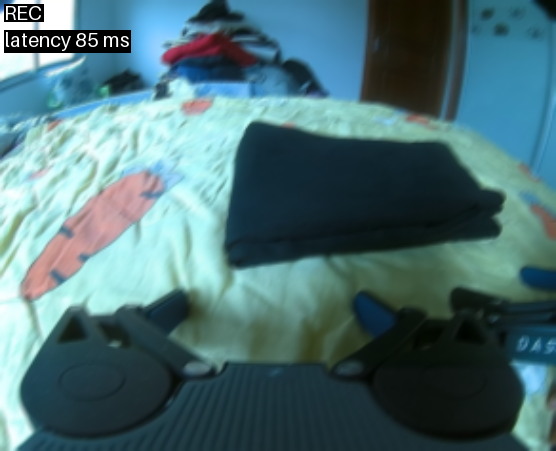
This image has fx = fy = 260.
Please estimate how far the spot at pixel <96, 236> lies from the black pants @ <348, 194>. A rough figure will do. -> 8 inches
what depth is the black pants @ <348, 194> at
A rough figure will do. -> 8 inches
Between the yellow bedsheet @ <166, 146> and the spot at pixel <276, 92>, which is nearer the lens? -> The yellow bedsheet @ <166, 146>
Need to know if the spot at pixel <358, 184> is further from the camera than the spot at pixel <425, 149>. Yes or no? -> No
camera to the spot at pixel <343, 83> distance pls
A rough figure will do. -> 82 inches
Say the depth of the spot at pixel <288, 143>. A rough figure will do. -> 11 inches
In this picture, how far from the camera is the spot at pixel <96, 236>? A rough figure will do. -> 7 inches
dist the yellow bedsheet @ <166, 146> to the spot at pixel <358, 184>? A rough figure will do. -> 11 inches
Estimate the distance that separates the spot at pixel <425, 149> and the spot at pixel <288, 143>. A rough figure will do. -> 7 inches
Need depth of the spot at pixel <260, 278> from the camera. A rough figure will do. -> 6 inches
